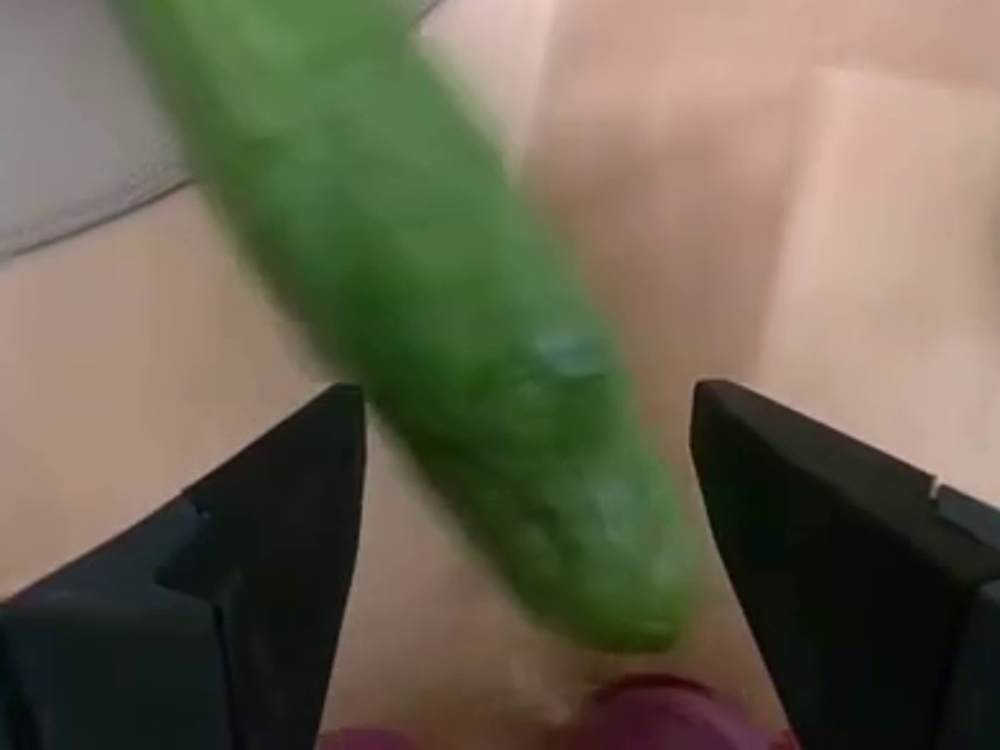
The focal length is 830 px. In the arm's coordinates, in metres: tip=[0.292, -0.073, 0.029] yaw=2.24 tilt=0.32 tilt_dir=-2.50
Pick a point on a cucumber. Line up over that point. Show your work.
Cucumber: pixel (401, 251)
Where the gripper would land: (535, 420)
Error right in the image ≈ -0.018 m
Error up in the image ≈ 0.023 m
Image right, in the arm's axes = (cos(yaw), sin(yaw)) = (cos(2.24), sin(2.24)) = (-0.620, 0.784)
Image up, in the arm's axes = (-sin(yaw), cos(yaw)) = (-0.784, -0.620)
Move = error right · image right + error up · image up = -0.018 · (-0.620, 0.784) + 0.023 · (-0.784, -0.620) = (-0.007, -0.028) m
Goal = tip + move = (0.292, -0.073) + (-0.007, -0.028) = (0.285, -0.101) m
Distance to move = √((-0.007)² + (-0.028)²) = 0.029 m
Lined up already (within 0.02 m)? 0.029 ≥ 0.02, so no
